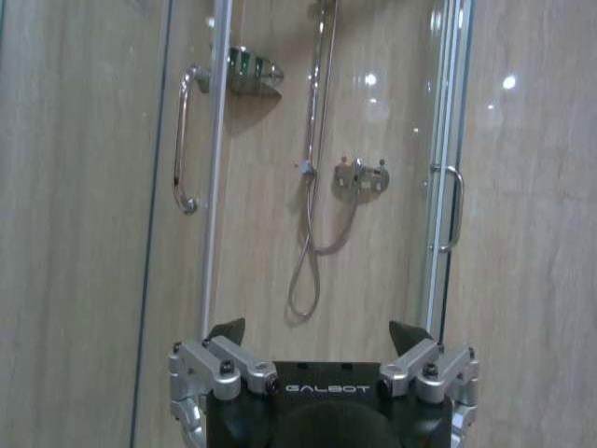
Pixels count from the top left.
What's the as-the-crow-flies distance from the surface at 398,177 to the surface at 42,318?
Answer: roughly 1.091 meters
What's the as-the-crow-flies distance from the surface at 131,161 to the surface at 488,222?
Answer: roughly 1.165 meters
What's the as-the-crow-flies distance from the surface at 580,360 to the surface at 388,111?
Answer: roughly 0.895 meters
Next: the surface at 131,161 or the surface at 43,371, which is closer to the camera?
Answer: the surface at 43,371
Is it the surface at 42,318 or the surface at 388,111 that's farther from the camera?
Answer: the surface at 388,111
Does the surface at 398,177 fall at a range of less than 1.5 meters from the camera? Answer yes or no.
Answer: yes
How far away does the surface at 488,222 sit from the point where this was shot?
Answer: roughly 1.063 meters
